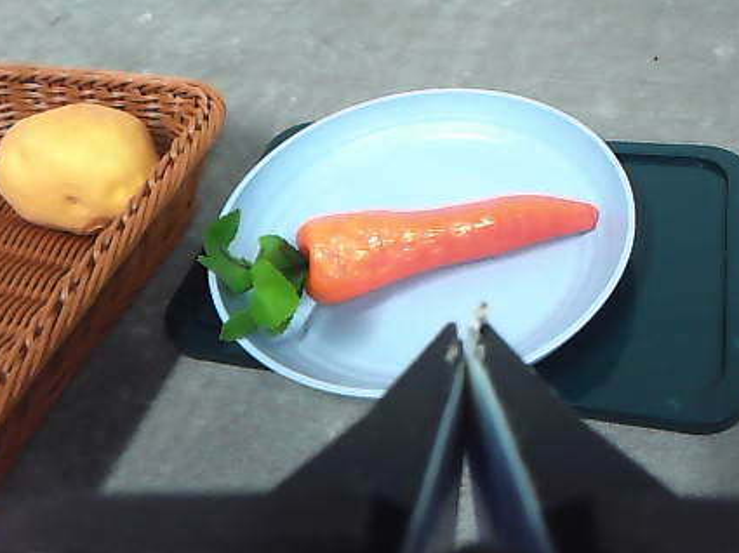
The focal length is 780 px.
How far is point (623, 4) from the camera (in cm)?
53.7
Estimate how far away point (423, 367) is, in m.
0.109
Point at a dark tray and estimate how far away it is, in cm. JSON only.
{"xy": [687, 301], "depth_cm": 34.6}
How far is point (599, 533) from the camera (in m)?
0.055
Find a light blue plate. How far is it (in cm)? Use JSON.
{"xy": [419, 150], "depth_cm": 42.4}
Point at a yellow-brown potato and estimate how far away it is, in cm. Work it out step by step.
Position in the image: (75, 166)
Opposite edges: (59, 230), (90, 104)
Span in pixels = √((90 − 59)² + (230 − 104)²) = 130 px
Real span ≈ 6.5 cm
Depth = focal length × real span / span in pixels = 780 × 6.5 / 130 = 39.0 cm
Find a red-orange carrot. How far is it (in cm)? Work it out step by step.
Position in the image: (444, 240)
Opposite edges: (309, 264), (595, 206)
Span in pixels = √((595 − 309)² + (264 − 206)²) = 292 px
Real span ≈ 13.4 cm
Depth = focal length × real span / span in pixels = 780 × 13.4 / 292 = 35.8 cm
